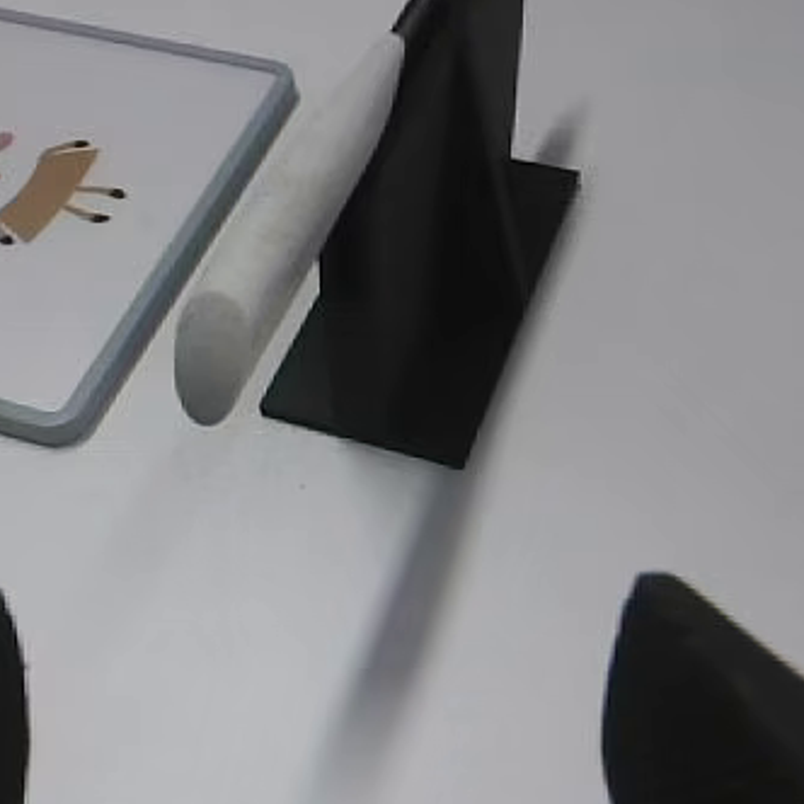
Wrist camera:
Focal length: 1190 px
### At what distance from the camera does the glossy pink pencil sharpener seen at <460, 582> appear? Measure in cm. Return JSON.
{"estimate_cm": null}

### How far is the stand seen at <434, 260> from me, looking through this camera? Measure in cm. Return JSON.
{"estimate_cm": 40.9}

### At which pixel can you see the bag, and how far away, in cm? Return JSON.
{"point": null, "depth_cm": null}

